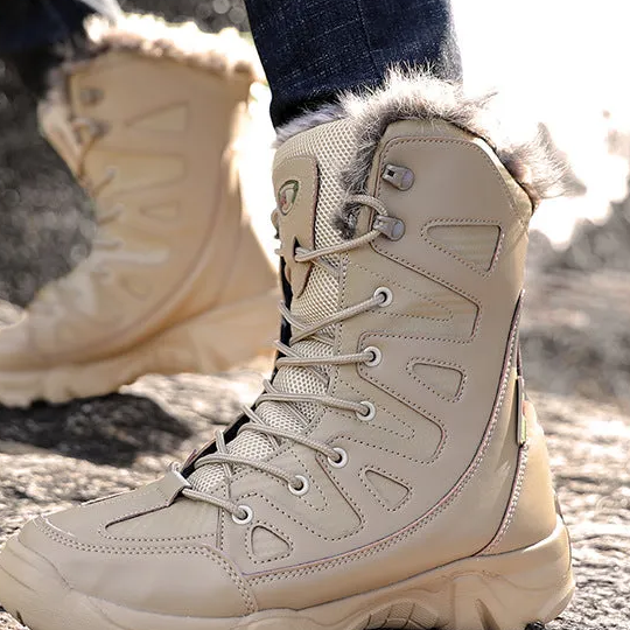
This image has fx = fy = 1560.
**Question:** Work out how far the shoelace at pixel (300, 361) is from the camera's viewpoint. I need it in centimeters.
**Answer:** 80.6 cm

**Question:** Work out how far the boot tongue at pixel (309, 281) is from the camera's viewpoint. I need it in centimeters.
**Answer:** 81.6 cm

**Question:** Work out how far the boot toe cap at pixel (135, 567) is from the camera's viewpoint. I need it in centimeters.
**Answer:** 75.4 cm

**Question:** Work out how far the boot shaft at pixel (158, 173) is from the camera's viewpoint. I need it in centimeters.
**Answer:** 116.6 cm

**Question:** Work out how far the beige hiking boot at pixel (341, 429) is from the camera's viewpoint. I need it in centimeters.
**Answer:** 78.6 cm

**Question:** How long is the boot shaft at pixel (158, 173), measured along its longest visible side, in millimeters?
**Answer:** 233 mm

